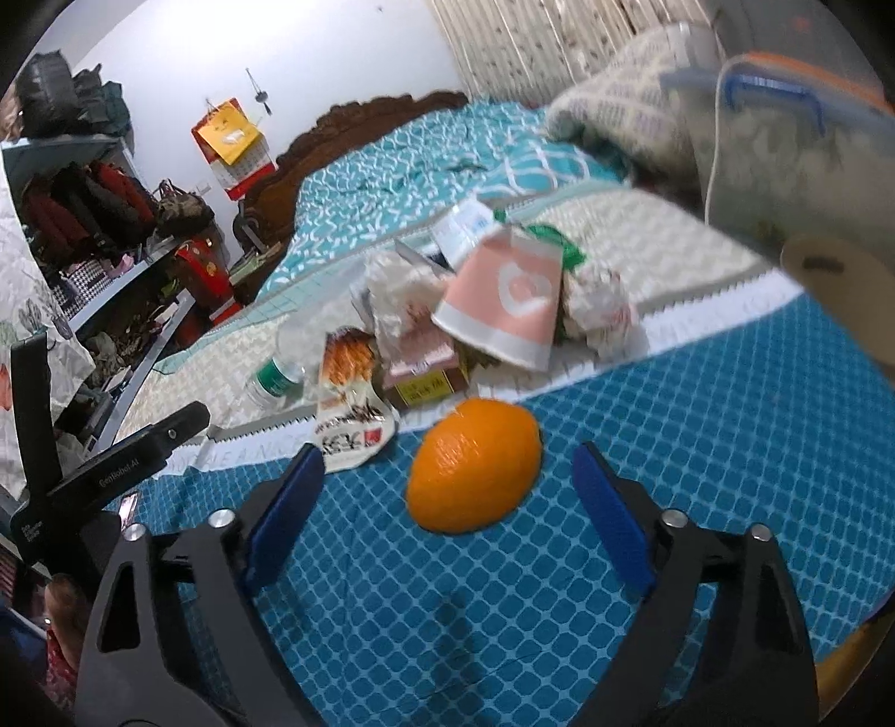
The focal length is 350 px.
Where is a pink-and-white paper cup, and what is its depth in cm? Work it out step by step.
Pixel: (507, 302)
Edge pixels: (484, 352), (538, 239)
Apparent size = √((538 - 484)² + (352 - 239)²) = 125 px
Real size ≈ 8.3 cm
Distance from the camera = focal length · real size / apparent size = 350 · 8.3 / 125 = 23.2 cm
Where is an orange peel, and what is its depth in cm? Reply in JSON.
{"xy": [474, 465], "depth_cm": 17.3}
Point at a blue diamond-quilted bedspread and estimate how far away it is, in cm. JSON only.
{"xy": [700, 448], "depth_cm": 14.8}
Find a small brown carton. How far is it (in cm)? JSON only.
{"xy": [425, 375], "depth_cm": 24.2}
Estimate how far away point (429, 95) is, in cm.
182.8
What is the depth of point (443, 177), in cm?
105.8
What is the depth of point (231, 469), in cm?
28.7
